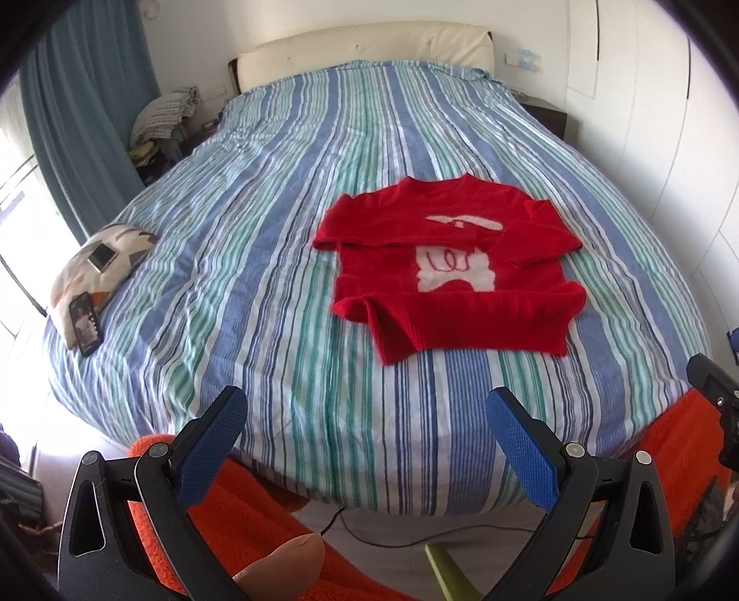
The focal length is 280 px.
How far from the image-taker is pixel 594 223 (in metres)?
0.44

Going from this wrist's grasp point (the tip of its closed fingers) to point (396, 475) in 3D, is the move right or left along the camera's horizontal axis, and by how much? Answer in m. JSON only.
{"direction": "right", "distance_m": 0.034}

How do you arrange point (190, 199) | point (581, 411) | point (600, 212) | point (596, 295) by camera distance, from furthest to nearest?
point (190, 199) > point (600, 212) > point (596, 295) > point (581, 411)

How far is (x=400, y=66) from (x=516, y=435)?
1.73m

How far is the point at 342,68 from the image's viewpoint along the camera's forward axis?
1186 mm

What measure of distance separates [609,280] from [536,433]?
477 millimetres

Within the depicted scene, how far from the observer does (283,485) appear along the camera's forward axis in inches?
11.84

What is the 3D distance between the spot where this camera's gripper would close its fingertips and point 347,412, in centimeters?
19.3

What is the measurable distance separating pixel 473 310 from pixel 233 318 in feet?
1.11

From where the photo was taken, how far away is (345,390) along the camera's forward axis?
0.32m

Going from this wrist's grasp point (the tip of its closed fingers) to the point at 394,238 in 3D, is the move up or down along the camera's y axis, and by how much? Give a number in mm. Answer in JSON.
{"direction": "up", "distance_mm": 146}

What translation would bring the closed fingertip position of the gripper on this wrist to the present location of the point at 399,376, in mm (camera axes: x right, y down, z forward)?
(39, 45, 192)

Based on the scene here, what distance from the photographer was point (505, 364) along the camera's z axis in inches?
12.14

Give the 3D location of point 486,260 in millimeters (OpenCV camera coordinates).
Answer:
(185, -73, 407)

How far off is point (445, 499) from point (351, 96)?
1539mm

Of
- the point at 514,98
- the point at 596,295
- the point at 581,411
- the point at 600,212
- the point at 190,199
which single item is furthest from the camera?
the point at 514,98

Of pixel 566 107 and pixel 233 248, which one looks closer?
pixel 233 248

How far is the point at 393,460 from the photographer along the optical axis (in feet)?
0.93

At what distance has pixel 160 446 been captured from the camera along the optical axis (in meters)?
0.07

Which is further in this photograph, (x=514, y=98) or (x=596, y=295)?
(x=514, y=98)

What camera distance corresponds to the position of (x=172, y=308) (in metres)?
0.43

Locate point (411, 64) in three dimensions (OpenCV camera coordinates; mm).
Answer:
(255, -1349, 1141)

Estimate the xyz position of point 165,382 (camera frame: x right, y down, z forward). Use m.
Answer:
(-0.297, 0.110, 0.336)

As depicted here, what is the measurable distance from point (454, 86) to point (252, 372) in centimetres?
155.7

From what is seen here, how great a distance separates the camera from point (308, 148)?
0.81 meters

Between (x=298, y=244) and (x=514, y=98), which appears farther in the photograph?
(x=514, y=98)
